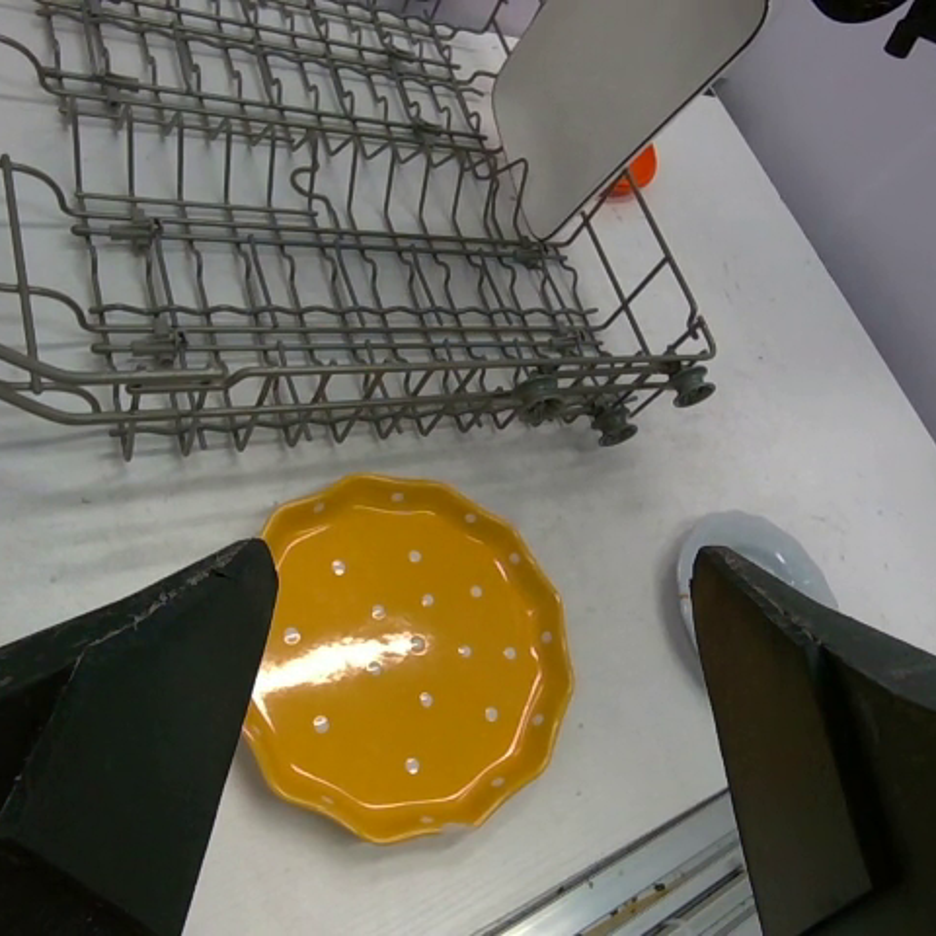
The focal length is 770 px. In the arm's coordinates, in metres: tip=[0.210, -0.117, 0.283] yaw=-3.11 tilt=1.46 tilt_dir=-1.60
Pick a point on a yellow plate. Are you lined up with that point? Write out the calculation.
Yellow plate: at (414, 681)
Where the gripper would land if lowered vertically: (230, 784)
Error right in the picture ≈ 0.084 m
Error up in the picture ≈ 0.059 m
Picture right, in the arm's axes = (cos(yaw), sin(yaw)) = (cos(-3.11), sin(-3.11)) = (-1.000, -0.032)
Picture up, in the arm's axes = (-sin(yaw), cos(yaw)) = (0.032, -1.000)
Move = error right × picture right + error up × picture up = 0.084 × (-1.000, -0.032) + 0.059 × (0.032, -1.000) = (-0.082, -0.062) m
New position = tip + move = (0.210, -0.117) + (-0.082, -0.062) = (0.128, -0.179) m
Length of the move = √((-0.082)² + (-0.062)²) = 0.103 m
Lined up (within 0.02 m)? 0.103 ≥ 0.02, so no
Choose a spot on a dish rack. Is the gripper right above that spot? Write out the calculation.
Dish rack: at (254, 225)
Where the gripper would land if lowered vertically: (230, 784)
Error right in the picture ≈ -0.054 m, ignoring height (the point only appears right of the landing spot because of the viewpoint)
Error up in the picture ≈ 0.341 m
Picture right, in the arm's axes = (cos(yaw), sin(yaw)) = (cos(-3.11), sin(-3.11)) = (-1.000, -0.032)
Picture up, in the arm's axes = (-sin(yaw), cos(yaw)) = (0.032, -1.000)
Move = error right × picture right + error up × picture up = -0.054 × (-1.000, -0.032) + 0.341 × (0.032, -1.000) = (0.065, -0.339) m
New position = tip + move = (0.210, -0.117) + (0.065, -0.339) = (0.275, -0.456) m
Length of the move = √(0.065² + (-0.339)²) = 0.345 m
Lined up (within 0.02 m)? 0.345 ≥ 0.02, so no
